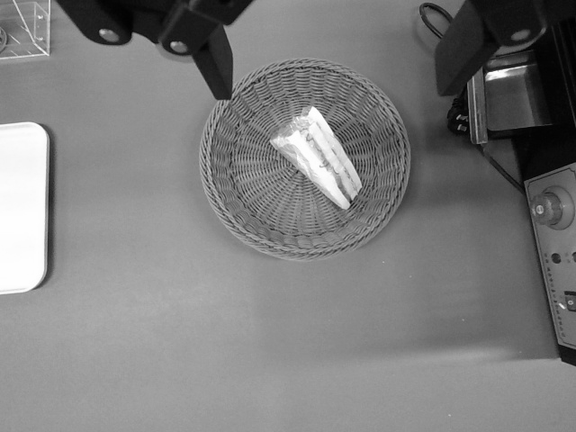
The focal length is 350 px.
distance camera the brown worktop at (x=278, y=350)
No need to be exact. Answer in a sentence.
The z-distance from the camera to the brown worktop at (x=278, y=350) is 19in.
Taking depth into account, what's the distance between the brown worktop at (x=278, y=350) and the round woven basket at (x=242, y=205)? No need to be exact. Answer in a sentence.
Measured point to point, the brown worktop at (x=278, y=350) and the round woven basket at (x=242, y=205) are 8in apart.
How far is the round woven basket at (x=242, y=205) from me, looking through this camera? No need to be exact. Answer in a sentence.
The photo places the round woven basket at (x=242, y=205) at a depth of 20in.
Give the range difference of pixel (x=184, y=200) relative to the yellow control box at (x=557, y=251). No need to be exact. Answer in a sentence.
From the camera, pixel (x=184, y=200) is more distant than the yellow control box at (x=557, y=251) by 4in.
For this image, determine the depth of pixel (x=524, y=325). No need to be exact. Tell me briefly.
The distance between the lens and pixel (x=524, y=325) is 19in.
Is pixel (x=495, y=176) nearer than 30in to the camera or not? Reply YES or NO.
YES
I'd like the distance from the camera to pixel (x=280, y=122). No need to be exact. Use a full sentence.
The distance from the camera to pixel (x=280, y=122) comes out to 21in.
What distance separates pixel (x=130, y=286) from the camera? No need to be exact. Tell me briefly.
Pixel (x=130, y=286) is at a depth of 20in.
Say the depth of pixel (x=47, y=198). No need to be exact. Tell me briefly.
The estimated depth of pixel (x=47, y=198) from the camera is 21in.
